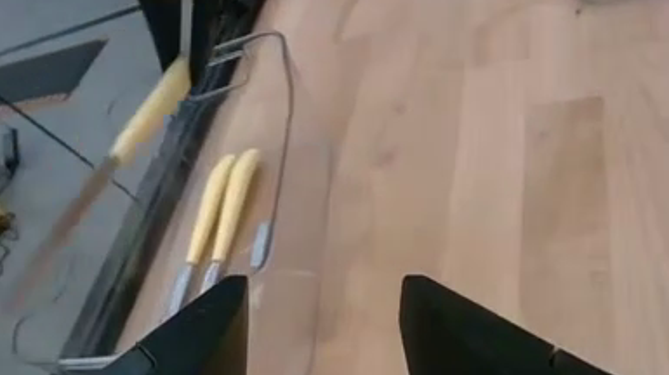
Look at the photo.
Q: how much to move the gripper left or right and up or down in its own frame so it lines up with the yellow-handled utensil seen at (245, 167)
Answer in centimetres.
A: You'd move 4.1cm left and 7.8cm down.
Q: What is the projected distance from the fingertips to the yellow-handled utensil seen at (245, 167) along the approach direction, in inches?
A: About 15.0in along the axis.
